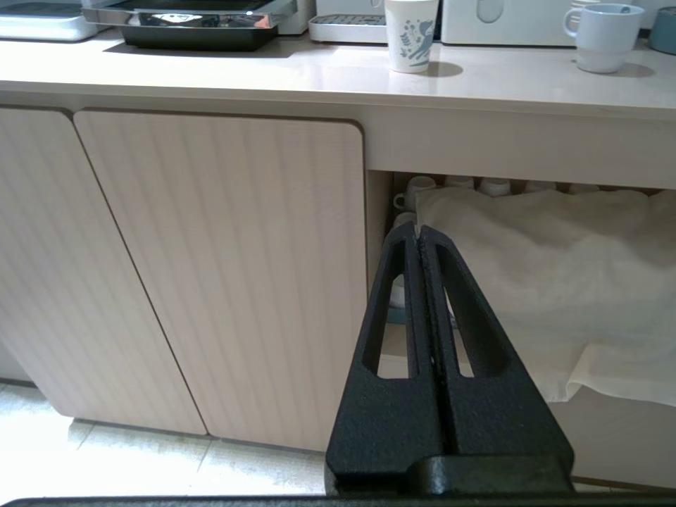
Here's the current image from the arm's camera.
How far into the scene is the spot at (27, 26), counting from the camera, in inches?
32.8 inches

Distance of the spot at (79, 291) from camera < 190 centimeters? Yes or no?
yes

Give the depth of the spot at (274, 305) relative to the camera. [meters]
0.823 meters

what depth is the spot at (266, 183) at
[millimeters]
672 millimeters

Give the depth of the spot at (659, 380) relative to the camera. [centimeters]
76.7 centimeters

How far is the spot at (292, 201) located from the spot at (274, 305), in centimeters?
22.3 centimeters

